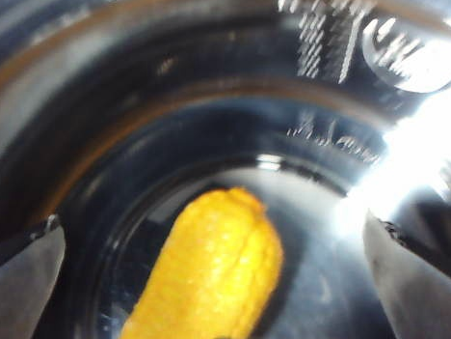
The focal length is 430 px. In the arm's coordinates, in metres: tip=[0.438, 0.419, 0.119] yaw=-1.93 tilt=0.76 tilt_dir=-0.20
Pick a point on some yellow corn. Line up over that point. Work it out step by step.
Yellow corn: pixel (204, 292)
Going straight down, the gripper lands at: (220, 234)
Error right in the picture ≈ -0.005 m
Error up in the picture ≈ -0.018 m
Picture right, in the arm's axes = (cos(yaw), sin(yaw)) = (cos(-1.93), sin(-1.93)) = (-0.352, -0.936)
Picture up, in the arm's axes = (-sin(yaw), cos(yaw)) = (0.936, -0.352)
Move = error right × picture right + error up × picture up = -0.005 × (-0.352, -0.936) + (-0.018) × (0.936, -0.352) = (-0.015, 0.011) m
Target = tip + move = (0.438, 0.419) + (-0.015, 0.011) = (0.423, 0.430) m
Length of the move = √((-0.015)² + 0.011²) = 0.019 m
Lined up before moving (within 0.02 m)? 0.019 < 0.02, so yes
